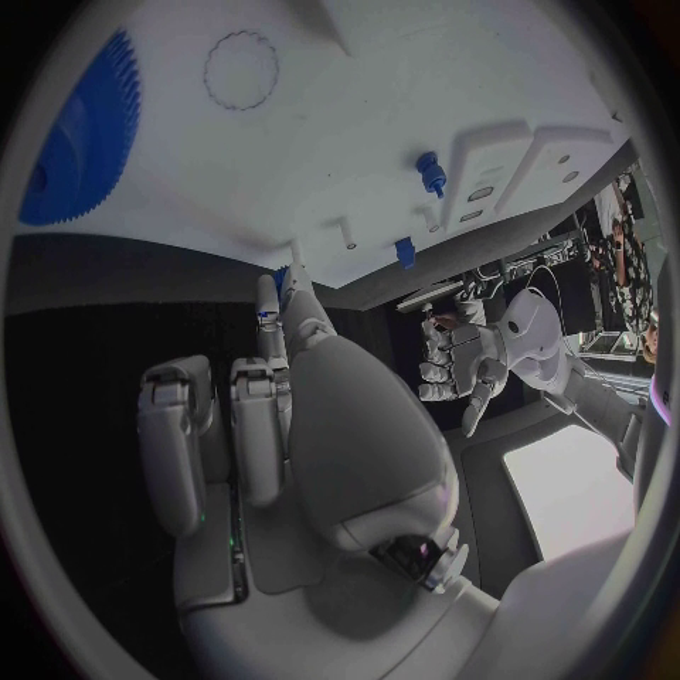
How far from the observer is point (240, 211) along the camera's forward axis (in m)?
0.093

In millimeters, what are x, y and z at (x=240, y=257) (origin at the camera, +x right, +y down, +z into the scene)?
(-74, -53, 134)

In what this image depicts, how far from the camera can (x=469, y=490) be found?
1.601 m

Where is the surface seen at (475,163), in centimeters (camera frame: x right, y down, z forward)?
(9.0, -9.1, 8.1)

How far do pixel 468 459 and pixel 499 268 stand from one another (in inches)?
89.62

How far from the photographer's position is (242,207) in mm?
91

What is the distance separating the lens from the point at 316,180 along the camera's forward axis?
0.091m

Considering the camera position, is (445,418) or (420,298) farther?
(445,418)

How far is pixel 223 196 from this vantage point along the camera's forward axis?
0.252 ft

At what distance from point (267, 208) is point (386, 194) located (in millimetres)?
81

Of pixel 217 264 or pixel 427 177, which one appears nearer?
pixel 427 177

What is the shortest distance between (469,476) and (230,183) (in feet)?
9.195

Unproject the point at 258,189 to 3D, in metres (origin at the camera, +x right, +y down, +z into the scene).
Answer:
(-0.039, -0.064, 0.083)

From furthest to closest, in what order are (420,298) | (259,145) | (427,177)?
(420,298), (427,177), (259,145)

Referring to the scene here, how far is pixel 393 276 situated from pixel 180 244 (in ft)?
1.160

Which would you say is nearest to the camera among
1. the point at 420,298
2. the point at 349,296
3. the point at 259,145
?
the point at 259,145

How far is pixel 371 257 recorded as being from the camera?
8.89 inches

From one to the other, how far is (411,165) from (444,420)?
11.537 ft

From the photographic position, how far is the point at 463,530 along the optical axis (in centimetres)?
122.0

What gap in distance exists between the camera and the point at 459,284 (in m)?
1.512

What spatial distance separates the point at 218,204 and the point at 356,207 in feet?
0.300

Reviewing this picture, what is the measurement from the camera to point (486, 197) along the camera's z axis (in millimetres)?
117
